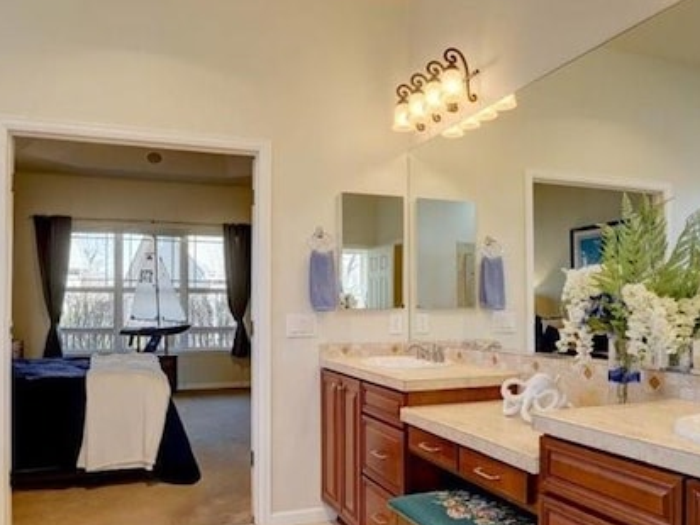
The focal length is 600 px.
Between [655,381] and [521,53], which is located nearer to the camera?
[655,381]

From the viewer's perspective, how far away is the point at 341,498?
298 cm

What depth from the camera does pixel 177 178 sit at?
7.82 metres

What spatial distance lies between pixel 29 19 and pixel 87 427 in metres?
2.45

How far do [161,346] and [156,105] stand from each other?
539 cm

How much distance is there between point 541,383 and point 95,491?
120 inches

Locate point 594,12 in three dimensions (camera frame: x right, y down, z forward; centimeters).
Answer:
(90, -92, 225)

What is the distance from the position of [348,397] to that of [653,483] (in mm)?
1829

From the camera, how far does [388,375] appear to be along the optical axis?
2.55m

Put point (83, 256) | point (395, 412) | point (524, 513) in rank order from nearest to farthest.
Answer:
point (524, 513) < point (395, 412) < point (83, 256)

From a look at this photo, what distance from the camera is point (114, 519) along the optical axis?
3.29m

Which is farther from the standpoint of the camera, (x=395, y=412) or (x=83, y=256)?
(x=83, y=256)

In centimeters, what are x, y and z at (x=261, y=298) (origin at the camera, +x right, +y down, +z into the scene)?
(-47, 20, 324)

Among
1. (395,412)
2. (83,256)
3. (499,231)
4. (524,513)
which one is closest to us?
(524,513)

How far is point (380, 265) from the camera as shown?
350 centimetres

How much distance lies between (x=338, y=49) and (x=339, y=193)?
2.70 ft

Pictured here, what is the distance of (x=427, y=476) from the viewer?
2.37 m

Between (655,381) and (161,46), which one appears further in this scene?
(161,46)

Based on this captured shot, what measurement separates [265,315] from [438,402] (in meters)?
1.15

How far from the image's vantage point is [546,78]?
2509mm

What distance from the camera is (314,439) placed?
330cm

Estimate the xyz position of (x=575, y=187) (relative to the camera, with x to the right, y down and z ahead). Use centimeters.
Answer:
(93, -31, 245)

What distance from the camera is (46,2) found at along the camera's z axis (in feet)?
9.86
